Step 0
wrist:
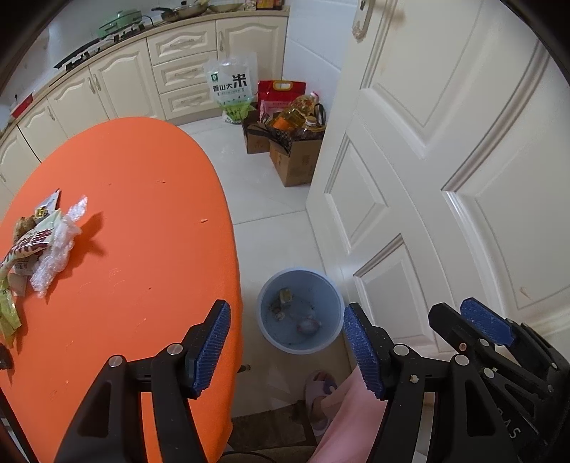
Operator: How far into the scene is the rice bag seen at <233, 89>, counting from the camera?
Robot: ~110.3 centimetres
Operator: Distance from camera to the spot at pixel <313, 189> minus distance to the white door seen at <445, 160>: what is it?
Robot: ~65.5 centimetres
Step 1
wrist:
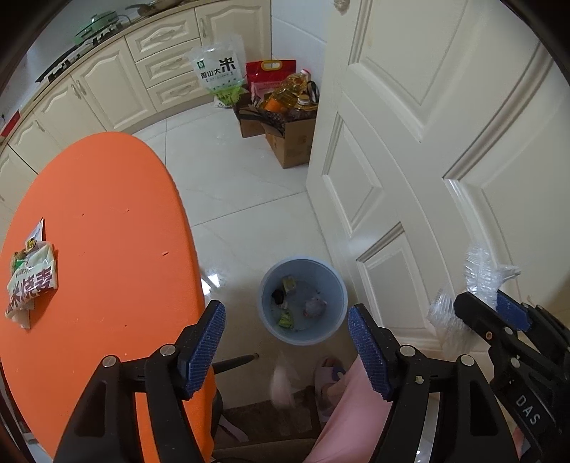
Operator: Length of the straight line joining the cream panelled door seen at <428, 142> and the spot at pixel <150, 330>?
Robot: ~37.8 centimetres
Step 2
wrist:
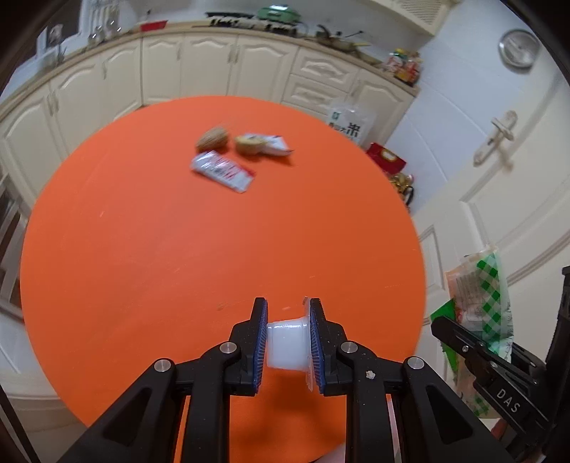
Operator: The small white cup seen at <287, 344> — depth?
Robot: ~10.1 centimetres
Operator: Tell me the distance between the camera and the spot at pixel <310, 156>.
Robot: ~32.9 centimetres
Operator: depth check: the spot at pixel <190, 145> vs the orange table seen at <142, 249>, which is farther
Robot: the spot at pixel <190, 145>
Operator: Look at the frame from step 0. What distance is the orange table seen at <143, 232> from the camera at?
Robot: ~17.5 centimetres
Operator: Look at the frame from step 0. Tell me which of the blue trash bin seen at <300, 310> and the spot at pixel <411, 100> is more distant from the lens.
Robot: the blue trash bin seen at <300, 310>
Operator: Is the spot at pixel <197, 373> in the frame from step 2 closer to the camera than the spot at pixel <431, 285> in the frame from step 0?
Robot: yep
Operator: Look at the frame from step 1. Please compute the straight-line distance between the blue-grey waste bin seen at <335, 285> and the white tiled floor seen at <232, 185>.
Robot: ~70.1 centimetres
